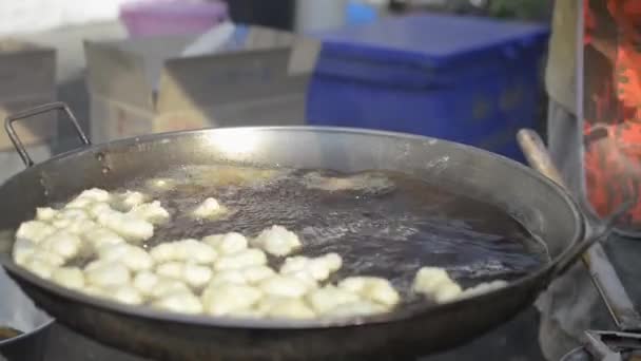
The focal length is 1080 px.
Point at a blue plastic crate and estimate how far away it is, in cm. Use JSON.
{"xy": [431, 78], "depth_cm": 262.1}
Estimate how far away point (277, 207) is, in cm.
154.6
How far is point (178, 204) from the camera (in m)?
1.557
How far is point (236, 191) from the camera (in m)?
1.598
